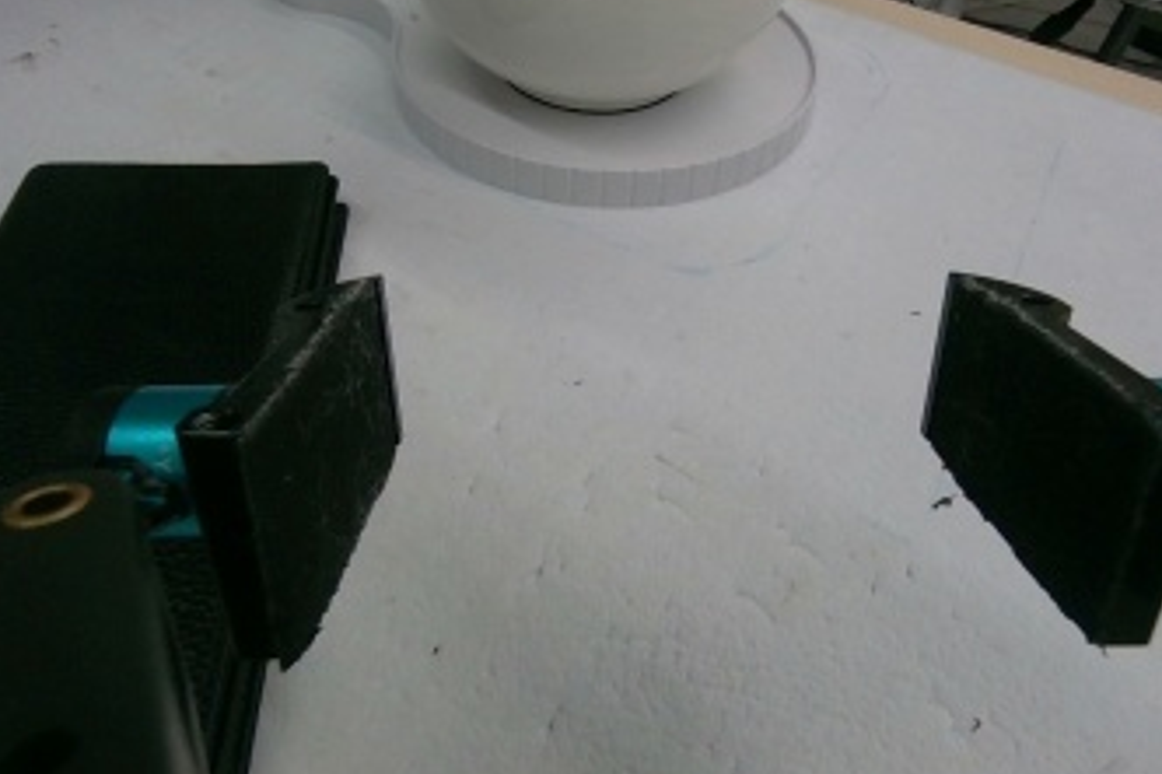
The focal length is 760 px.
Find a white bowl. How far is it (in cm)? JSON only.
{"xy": [603, 22], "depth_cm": 21.9}
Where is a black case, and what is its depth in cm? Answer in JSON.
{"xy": [145, 260], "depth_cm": 20.6}
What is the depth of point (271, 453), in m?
0.075
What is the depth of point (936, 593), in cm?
17.6
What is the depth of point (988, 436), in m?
0.097
